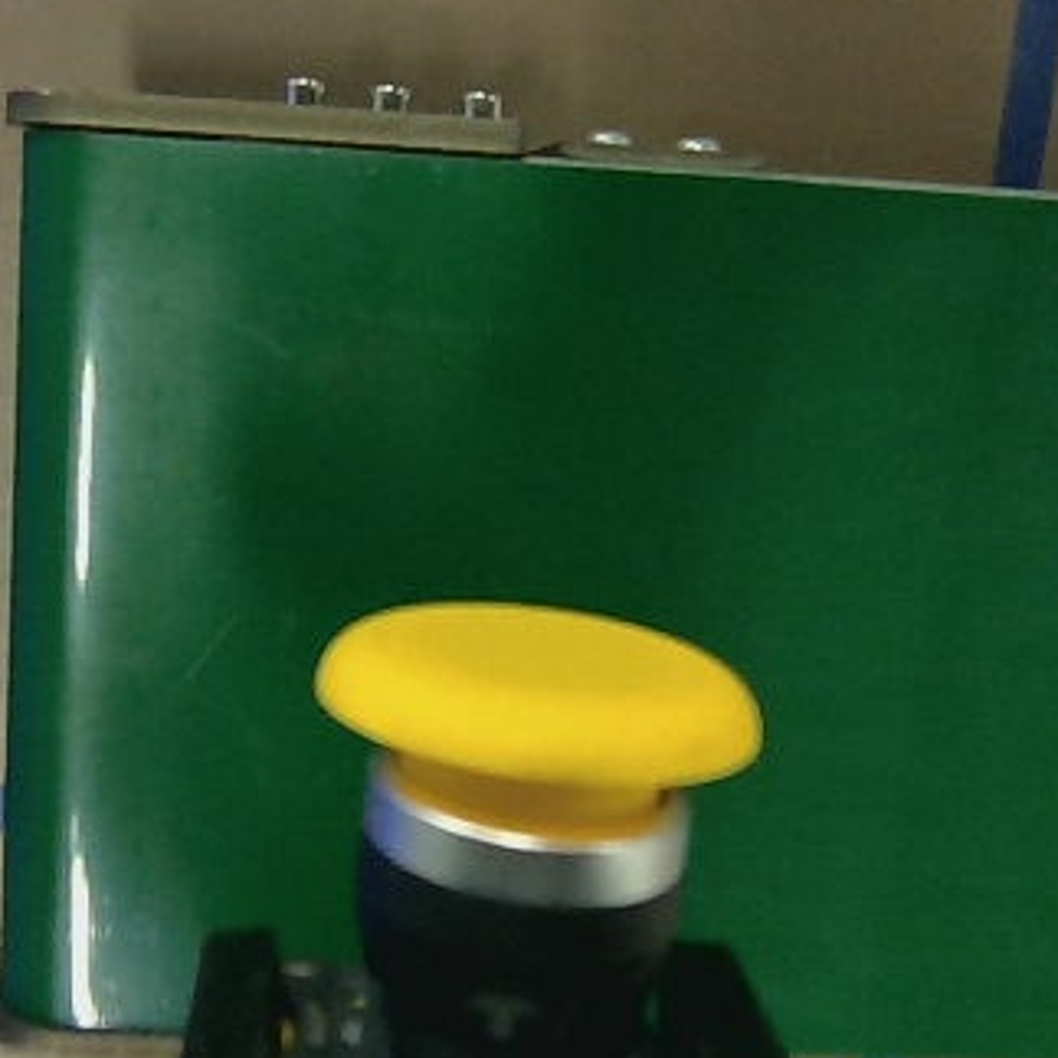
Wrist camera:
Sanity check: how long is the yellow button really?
I'd say 4.2 cm.
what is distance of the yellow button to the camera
The depth is 13.6 cm.
